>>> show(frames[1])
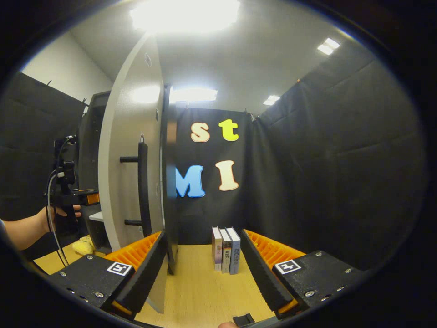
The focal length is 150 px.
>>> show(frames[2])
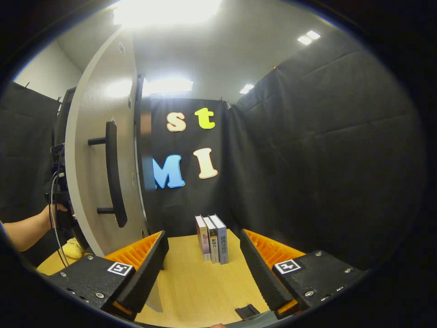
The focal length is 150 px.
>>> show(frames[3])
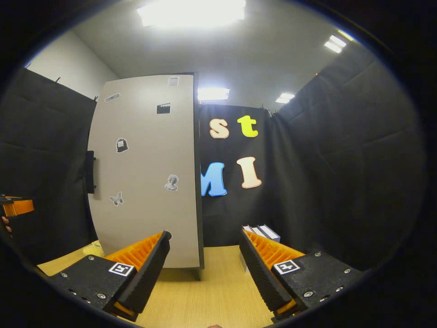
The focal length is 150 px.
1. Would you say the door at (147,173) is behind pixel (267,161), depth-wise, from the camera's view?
No
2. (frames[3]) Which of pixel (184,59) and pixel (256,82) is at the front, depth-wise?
Pixel (184,59)
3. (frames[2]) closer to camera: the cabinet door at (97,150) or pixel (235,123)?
The cabinet door at (97,150)
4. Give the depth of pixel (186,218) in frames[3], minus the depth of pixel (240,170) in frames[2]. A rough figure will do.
-0.82 m
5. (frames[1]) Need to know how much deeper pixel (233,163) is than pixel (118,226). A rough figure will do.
1.15 m
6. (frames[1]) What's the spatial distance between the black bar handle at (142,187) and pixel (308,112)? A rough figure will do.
0.90 m
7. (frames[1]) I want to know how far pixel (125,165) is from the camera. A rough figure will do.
0.16 m
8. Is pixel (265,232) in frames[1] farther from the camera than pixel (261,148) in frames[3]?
No
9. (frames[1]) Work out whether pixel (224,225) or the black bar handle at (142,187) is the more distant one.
Pixel (224,225)
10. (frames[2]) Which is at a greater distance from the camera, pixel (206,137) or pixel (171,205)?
Pixel (206,137)
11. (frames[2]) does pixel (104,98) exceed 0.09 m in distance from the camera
Yes
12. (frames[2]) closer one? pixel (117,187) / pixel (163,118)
Pixel (117,187)
